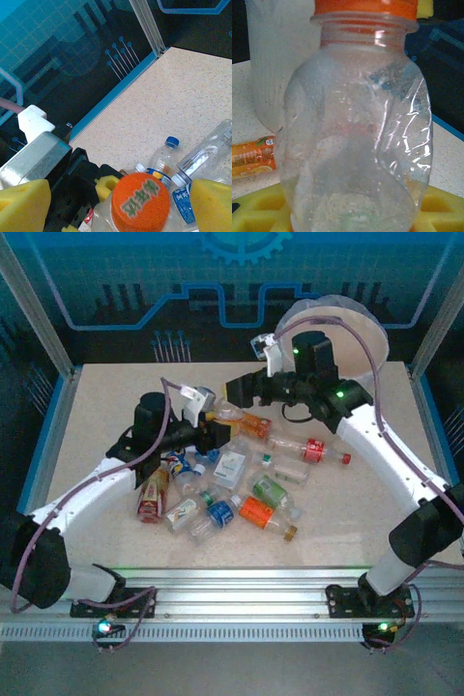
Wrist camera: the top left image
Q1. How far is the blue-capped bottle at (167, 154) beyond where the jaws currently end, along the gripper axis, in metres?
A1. The blue-capped bottle at (167, 154): 0.286 metres.

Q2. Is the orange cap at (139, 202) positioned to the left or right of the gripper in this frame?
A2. Right, I think.

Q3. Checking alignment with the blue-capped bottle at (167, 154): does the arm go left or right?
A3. Right, I think.

